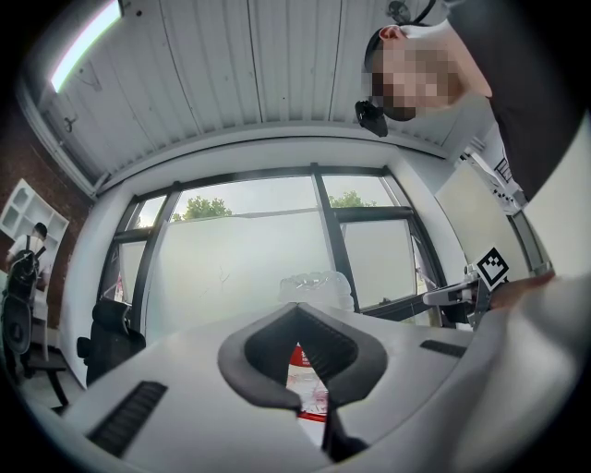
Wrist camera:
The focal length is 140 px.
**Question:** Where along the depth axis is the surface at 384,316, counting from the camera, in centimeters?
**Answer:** approximately 73.5 centimeters

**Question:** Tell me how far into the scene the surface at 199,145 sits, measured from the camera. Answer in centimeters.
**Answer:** approximately 113.2 centimeters

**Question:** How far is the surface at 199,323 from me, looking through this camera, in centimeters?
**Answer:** approximately 77.7 centimeters

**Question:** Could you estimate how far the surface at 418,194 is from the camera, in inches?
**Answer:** approximately 41.1 inches

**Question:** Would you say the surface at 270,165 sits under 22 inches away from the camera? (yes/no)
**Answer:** no

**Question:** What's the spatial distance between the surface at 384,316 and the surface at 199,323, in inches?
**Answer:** approximately 49.5 inches

